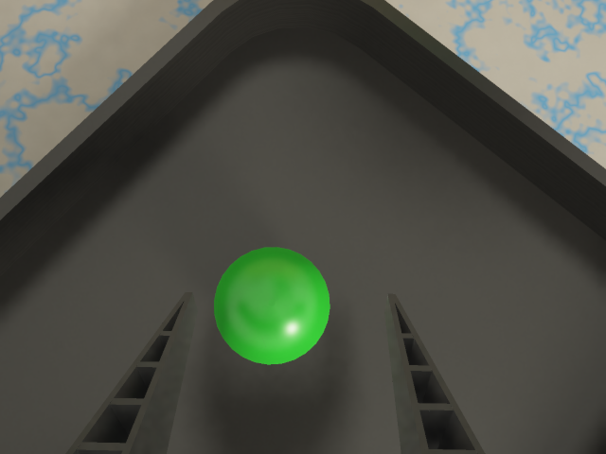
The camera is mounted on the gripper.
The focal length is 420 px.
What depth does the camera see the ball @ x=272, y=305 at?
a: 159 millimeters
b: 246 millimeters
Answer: a
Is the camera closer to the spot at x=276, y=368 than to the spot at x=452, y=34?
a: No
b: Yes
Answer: b
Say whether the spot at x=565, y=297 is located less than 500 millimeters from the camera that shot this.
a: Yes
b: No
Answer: a
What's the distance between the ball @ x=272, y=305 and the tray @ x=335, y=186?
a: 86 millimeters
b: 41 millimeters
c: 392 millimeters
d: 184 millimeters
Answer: a
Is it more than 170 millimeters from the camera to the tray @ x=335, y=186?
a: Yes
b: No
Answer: a
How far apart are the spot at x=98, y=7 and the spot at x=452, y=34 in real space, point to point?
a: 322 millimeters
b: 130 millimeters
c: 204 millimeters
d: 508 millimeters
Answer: c
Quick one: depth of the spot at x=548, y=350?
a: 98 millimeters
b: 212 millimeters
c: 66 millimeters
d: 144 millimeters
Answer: b
